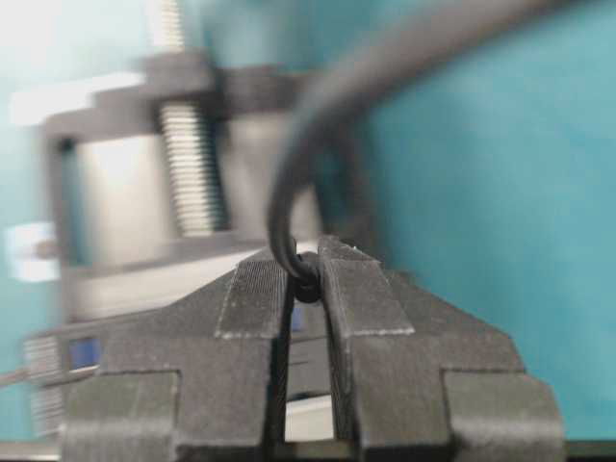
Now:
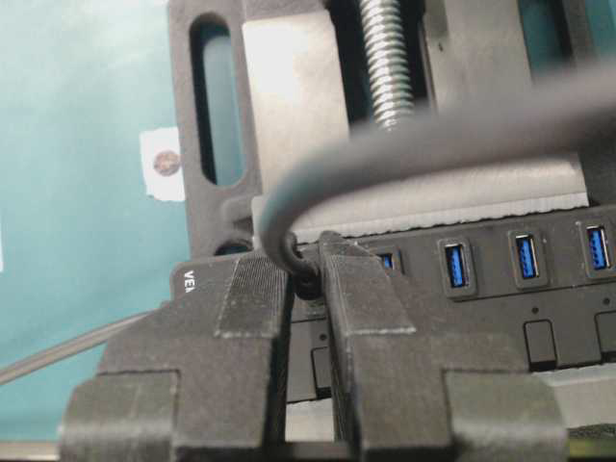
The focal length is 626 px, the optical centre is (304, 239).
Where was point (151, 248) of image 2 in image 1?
[22, 320]
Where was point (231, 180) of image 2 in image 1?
[88, 263]
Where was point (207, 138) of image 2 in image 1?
[69, 231]
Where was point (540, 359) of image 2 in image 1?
[294, 393]
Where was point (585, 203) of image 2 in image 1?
hidden
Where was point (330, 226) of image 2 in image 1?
[144, 300]
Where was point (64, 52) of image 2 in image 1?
out of view
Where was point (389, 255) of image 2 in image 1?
hidden
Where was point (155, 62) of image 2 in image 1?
[29, 171]
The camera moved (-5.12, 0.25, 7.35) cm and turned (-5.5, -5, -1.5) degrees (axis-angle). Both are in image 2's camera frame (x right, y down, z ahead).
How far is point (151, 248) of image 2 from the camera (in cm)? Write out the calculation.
Same point in image 1: (22, 320)
Lens distortion: small
Corrected for the turn = (22, 320) rotated by (5.5, 5, 1.5) degrees = (86, 251)
Shift in x = 86 - 151 = -65 px
Pixels from centre = 86 - 304 = -218 px
Depth = (focal length · move right - pixels from centre · move ahead) / shift = (626 · (-5.12) - (-218) · 7.35) / (-65) = (-3205.12 - (-1602.3)) / (-65) = -1602.82 / (-65) = 24.7 cm
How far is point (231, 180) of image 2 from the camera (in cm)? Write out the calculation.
Same point in image 1: (88, 263)
Lens distortion: small
Corrected for the turn = (88, 263) rotated by (5.5, 5, 1.5) degrees = (148, 198)
Shift in x = 148 - 231 = -83 px
Pixels from centre = 148 - 304 = -156 px
Depth = (focal length · move right - pixels from centre · move ahead) / shift = (626 · (-5.12) - (-156) · 7.35) / (-83) = (-3205.12 - (-1146.6)) / (-83) = -2058.52 / (-83) = 24.8 cm
